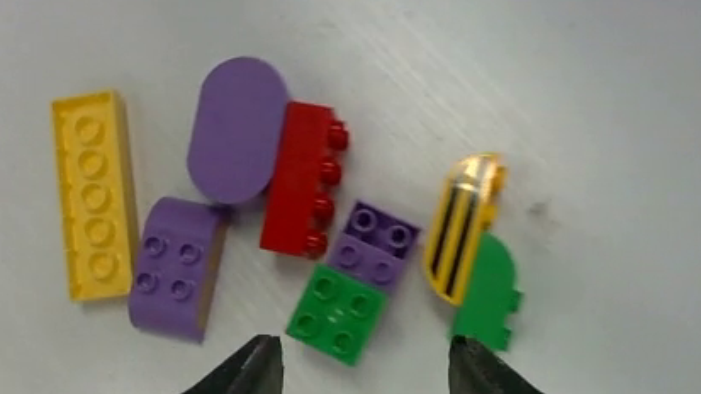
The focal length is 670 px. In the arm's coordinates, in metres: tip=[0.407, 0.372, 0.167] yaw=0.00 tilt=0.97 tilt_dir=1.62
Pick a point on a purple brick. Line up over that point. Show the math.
Purple brick: at (182, 247)
Going straight down, the gripper lands at: (392, 342)
Offset right in the image ≈ -0.089 m
Offset up in the image ≈ 0.041 m
Image right, in the arm's axes = (cos(yaw), sin(yaw)) = (cos(0.00), sin(0.00)) = (1.000, 0.000)
Image up, in the arm's axes = (-sin(yaw), cos(yaw)) = (0.000, 1.000)
Move = offset right × image right + offset up × image up = -0.089 × (1.000, 0.000) + 0.041 × (0.000, 1.000) = (-0.089, 0.041) m
Goal = tip + move = (0.407, 0.372) + (-0.089, 0.041) = (0.318, 0.413) m
Length of the move = √((-0.089)² + 0.041²) = 0.098 m
Lined up before moving (within 0.02 m)? 0.098 ≥ 0.02, so no
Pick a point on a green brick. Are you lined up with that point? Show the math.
Green brick: at (336, 315)
Going straight down, the gripper lands at: (392, 342)
Offset right in the image ≈ -0.020 m
Offset up in the image ≈ 0.011 m
Image right, in the arm's axes = (cos(yaw), sin(yaw)) = (cos(0.00), sin(0.00)) = (1.000, 0.000)
Image up, in the arm's axes = (-sin(yaw), cos(yaw)) = (0.000, 1.000)
Move = offset right × image right + offset up × image up = -0.020 × (1.000, 0.000) + 0.011 × (0.000, 1.000) = (-0.020, 0.011) m
Goal = tip + move = (0.407, 0.372) + (-0.020, 0.011) = (0.387, 0.383) m
Length of the move = √((-0.020)² + 0.011²) = 0.023 m
Lined up (within 0.02 m)? 0.023 ≥ 0.02, so no
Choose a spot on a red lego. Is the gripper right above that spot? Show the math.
Red lego: at (313, 136)
Going straight down, the gripper lands at: (392, 342)
Offset right in the image ≈ -0.030 m
Offset up in the image ≈ 0.084 m
Image right, in the arm's axes = (cos(yaw), sin(yaw)) = (cos(0.00), sin(0.00)) = (1.000, 0.000)
Image up, in the arm's axes = (-sin(yaw), cos(yaw)) = (0.000, 1.000)
Move = offset right × image right + offset up × image up = -0.030 × (1.000, 0.000) + 0.084 × (0.000, 1.000) = (-0.030, 0.084) m
Goal = tip + move = (0.407, 0.372) + (-0.030, 0.084) = (0.377, 0.456) m
Length of the move = √((-0.030)² + 0.084²) = 0.089 m
Lined up (within 0.02 m)? 0.089 ≥ 0.02, so no
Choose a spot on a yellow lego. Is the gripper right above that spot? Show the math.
Yellow lego: at (87, 123)
Going straight down, the gripper lands at: (392, 342)
Offset right in the image ≈ -0.140 m
Offset up in the image ≈ 0.101 m
Image right, in the arm's axes = (cos(yaw), sin(yaw)) = (cos(0.00), sin(0.00)) = (1.000, 0.000)
Image up, in the arm's axes = (-sin(yaw), cos(yaw)) = (0.000, 1.000)
Move = offset right × image right + offset up × image up = -0.140 × (1.000, 0.000) + 0.101 × (0.000, 1.000) = (-0.140, 0.101) m
Goal = tip + move = (0.407, 0.372) + (-0.140, 0.101) = (0.267, 0.473) m
Length of the move = √((-0.140)² + 0.101²) = 0.173 m
Lined up (within 0.02 m)? 0.173 ≥ 0.02, so no
